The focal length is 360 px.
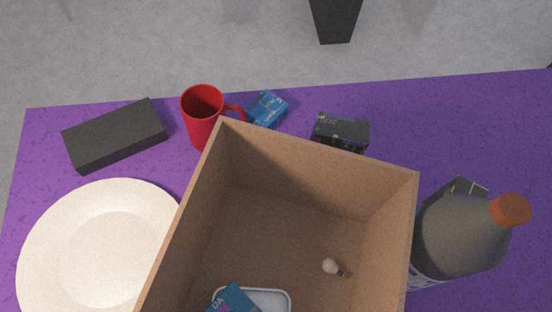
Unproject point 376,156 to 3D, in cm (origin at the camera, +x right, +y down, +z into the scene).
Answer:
(19.6, 0.1, 69.2)

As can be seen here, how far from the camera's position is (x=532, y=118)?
75.6cm

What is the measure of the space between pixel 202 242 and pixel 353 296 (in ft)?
0.818

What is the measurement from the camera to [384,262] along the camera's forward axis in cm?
44.8

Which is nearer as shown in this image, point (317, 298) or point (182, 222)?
point (182, 222)

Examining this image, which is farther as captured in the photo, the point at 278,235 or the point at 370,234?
the point at 278,235

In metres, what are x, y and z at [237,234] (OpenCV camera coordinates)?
(-0.065, 0.135, 0.605)

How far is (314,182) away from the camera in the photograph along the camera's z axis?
533 millimetres

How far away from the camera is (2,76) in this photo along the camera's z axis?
1.852 meters

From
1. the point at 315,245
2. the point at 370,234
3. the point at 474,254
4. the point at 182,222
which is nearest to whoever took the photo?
the point at 474,254

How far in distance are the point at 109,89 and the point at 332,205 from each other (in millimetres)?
1649

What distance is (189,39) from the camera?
2.040 metres

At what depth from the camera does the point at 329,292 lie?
1.874 feet

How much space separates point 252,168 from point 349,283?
24.8 centimetres

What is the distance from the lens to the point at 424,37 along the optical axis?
2.158 metres

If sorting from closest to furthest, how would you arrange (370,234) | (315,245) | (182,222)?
(182,222) → (370,234) → (315,245)

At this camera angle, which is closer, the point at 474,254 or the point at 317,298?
the point at 474,254

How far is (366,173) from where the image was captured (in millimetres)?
464

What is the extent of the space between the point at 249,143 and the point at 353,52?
175.8cm

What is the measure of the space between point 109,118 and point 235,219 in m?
0.300

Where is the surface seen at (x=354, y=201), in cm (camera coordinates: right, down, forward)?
(12.2, 7.1, 55.3)

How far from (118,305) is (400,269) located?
42.2 cm

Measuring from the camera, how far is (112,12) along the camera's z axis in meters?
2.100
